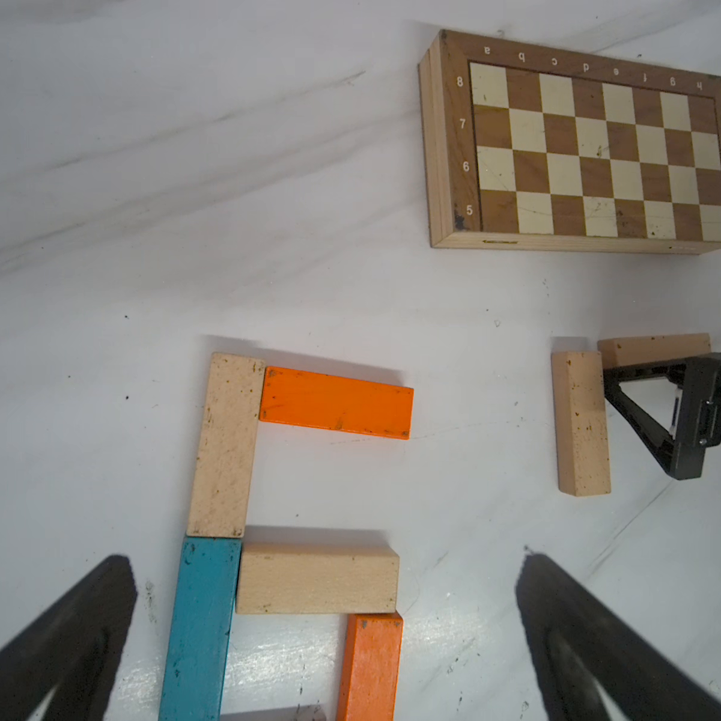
which farther the checkered board at (580, 151) vs the orange top bar at (307, 399): The checkered board.
approx. length of the orange top bar at (307, 399): 9 cm.
depth to the teal block: 21 cm.
